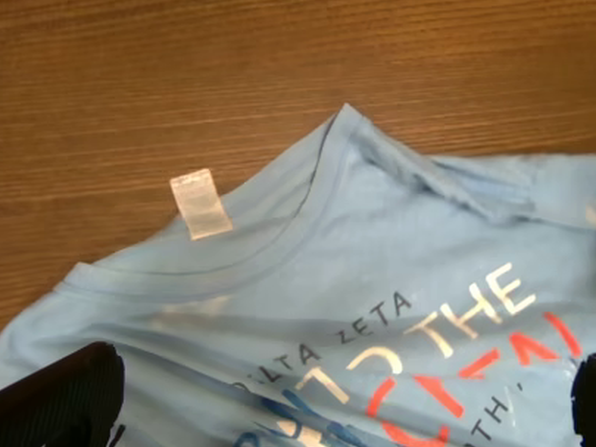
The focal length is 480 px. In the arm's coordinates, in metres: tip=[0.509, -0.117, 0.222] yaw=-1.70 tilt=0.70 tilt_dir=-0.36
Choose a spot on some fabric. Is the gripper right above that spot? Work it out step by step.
Fabric: at (368, 331)
Spot straight below the gripper: (283, 328)
Offset right in the image ~ 0.057 m
Offset up in the image ~ -0.003 m
Image right, in the arm's axes = (cos(yaw), sin(yaw)) = (cos(-1.70), sin(-1.70)) = (-0.129, -0.992)
Image up, in the arm's axes = (-sin(yaw), cos(yaw)) = (0.992, -0.129)
Move = offset right * image right + offset up * image up = 0.057 * (-0.129, -0.992) + (-0.003) * (0.992, -0.129) = (-0.010, -0.056) m
New position = tip + move = (0.509, -0.117) + (-0.010, -0.056) = (0.499, -0.173) m
Length of the move = sqrt((-0.010)**2 + (-0.056)**2) = 0.057 m
Lined up (within 0.02 m)? 0.057 >= 0.02, so no
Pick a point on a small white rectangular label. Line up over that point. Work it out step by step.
Small white rectangular label: at (192, 186)
Spot straight below the gripper: (283, 328)
Offset right in the image ~ -0.064 m
Offset up in the image ~ 0.091 m
Image right, in the arm's axes = (cos(yaw), sin(yaw)) = (cos(-1.70), sin(-1.70)) = (-0.129, -0.992)
Image up, in the arm's axes = (-sin(yaw), cos(yaw)) = (0.992, -0.129)
Move = offset right * image right + offset up * image up = -0.064 * (-0.129, -0.992) + 0.091 * (0.992, -0.129) = (0.099, 0.052) m
New position = tip + move = (0.509, -0.117) + (0.099, 0.052) = (0.608, -0.065) m
Length of the move = sqrt(0.099**2 + 0.052**2) = 0.112 m
Lined up before the move (within 0.02 m)? 0.112 >= 0.02, so no
